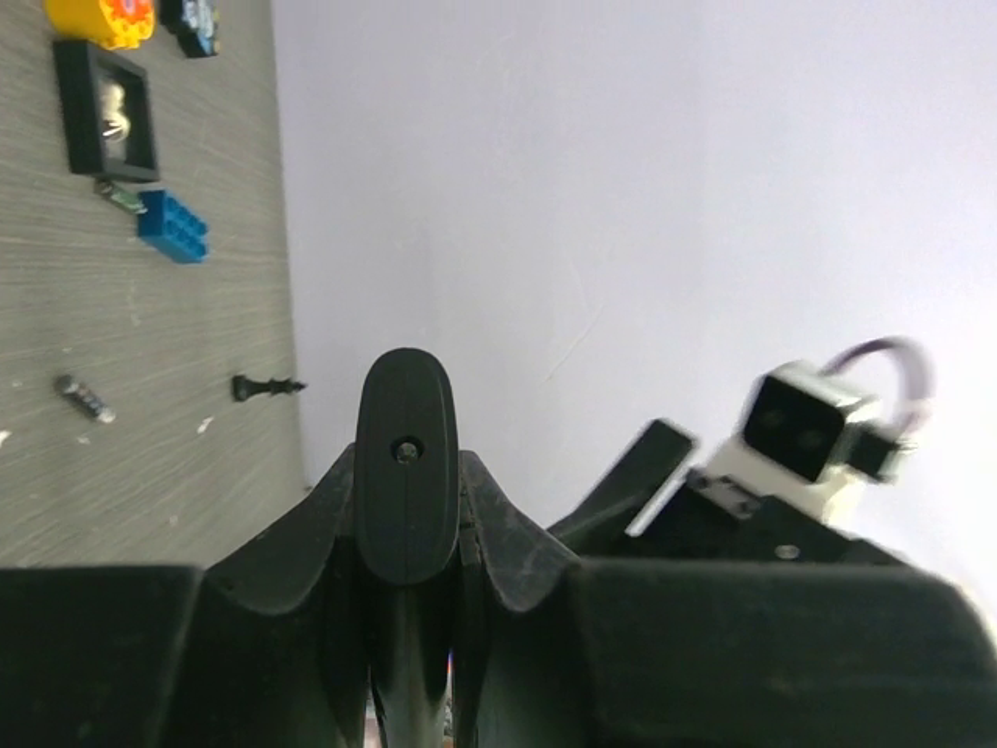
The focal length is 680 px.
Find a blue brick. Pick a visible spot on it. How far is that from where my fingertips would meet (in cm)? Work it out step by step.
Where the fingertips would meet: pixel (404, 459), depth ≈ 14.9 cm
Blue brick: pixel (173, 229), depth ≈ 44.6 cm
Ahead = object depth - fingertip depth = 44.6 - 14.9 = 29.7 cm
Right of the fingertips ≈ -16.0 cm
Down from the fingertips ≈ -11.5 cm
Distance = sqrt(ahead^2 + right^2 + down^2) = sqrt(29.7^2 + (-16.0)^2 + (-11.5)^2) = 35.6 cm
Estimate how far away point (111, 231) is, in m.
0.410
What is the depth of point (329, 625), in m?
0.069
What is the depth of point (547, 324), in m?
0.820
